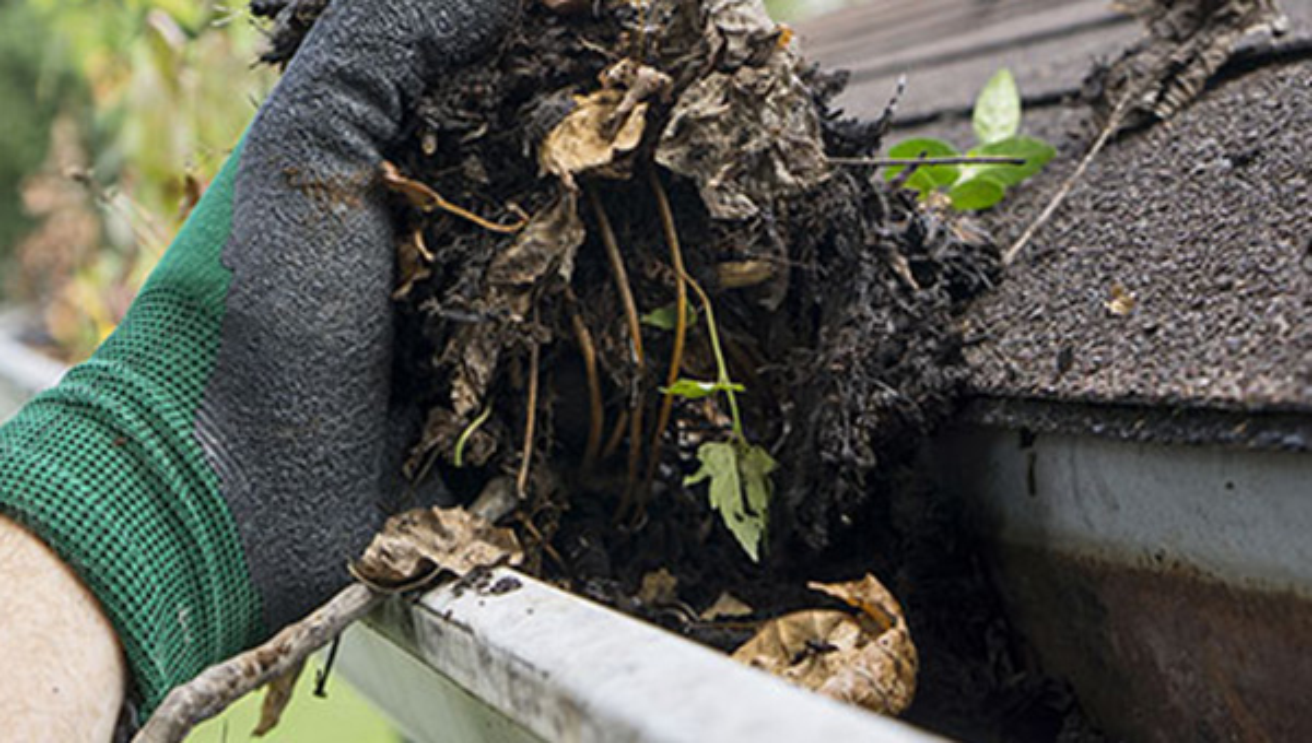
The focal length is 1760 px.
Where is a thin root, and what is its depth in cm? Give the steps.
Position in the image: (678, 331)
Endpoints: (639, 514), (657, 173)
Size in pixels = sqrt((657 - 639)^2 + (514 - 173)^2) = 341 px
True size ≈ 10.0 cm
Distance from the camera = focal length * true size / size in pixels = 1760 * 10.0 / 341 = 51.6 cm
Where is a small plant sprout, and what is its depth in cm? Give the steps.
Position in the image: (731, 455)
Endpoints: (687, 276), (755, 560)
Size in pixels = sqrt((755 - 687)^2 + (560 - 276)^2) = 292 px
True size ≈ 8.6 cm
Distance from the camera = focal length * true size / size in pixels = 1760 * 8.6 / 292 = 51.8 cm
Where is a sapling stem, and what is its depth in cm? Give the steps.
Position in the image: (635, 344)
Endpoints: (591, 186), (630, 505)
Size in pixels = sqrt((630 - 591)^2 + (505 - 186)^2) = 321 px
True size ≈ 9.4 cm
Distance from the camera = focal length * true size / size in pixels = 1760 * 9.4 / 321 = 51.5 cm
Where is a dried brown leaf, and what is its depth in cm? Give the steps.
Position in the image: (746, 136)
Endpoints: (689, 178), (807, 90)
Size in pixels = sqrt((807 - 689)^2 + (178 - 90)^2) = 147 px
True size ≈ 4.2 cm
Distance from the camera = focal length * true size / size in pixels = 1760 * 4.2 / 147 = 50.3 cm
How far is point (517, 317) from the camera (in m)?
0.508
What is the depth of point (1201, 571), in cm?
44.5
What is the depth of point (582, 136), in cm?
50.9
